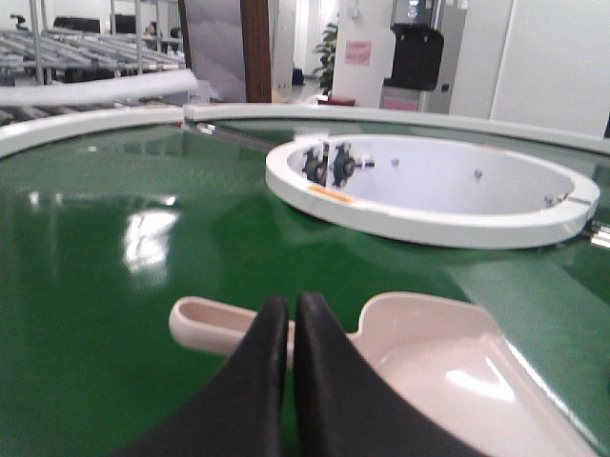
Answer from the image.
Query: Report the depth value at point (69, 250).
a) 549 mm
b) 1200 mm
c) 2625 mm
Result: a) 549 mm
Query: what is distance of point (490, 268) to the camera
a) 883 mm
b) 376 mm
c) 576 mm
Result: c) 576 mm
Query: Depth of point (336, 169) from the viewer?
a) 644 mm
b) 223 mm
c) 379 mm
d) 1094 mm
Result: d) 1094 mm
